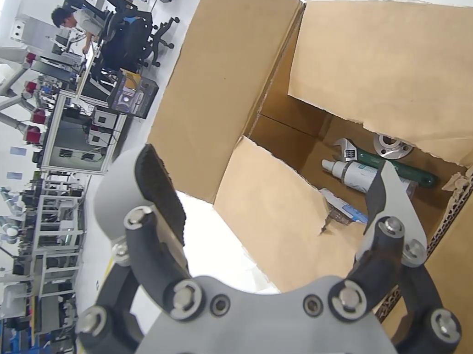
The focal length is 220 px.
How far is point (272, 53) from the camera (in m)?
0.29
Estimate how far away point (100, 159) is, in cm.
307.0
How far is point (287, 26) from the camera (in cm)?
28.0
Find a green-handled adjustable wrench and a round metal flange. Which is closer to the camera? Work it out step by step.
Green-handled adjustable wrench: at (414, 177), depth: about 28.3 cm
Round metal flange: at (390, 145), depth: about 31.6 cm
Depths: 28.3 < 31.6
Answer: green-handled adjustable wrench
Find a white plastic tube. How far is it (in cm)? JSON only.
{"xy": [351, 172], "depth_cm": 33.9}
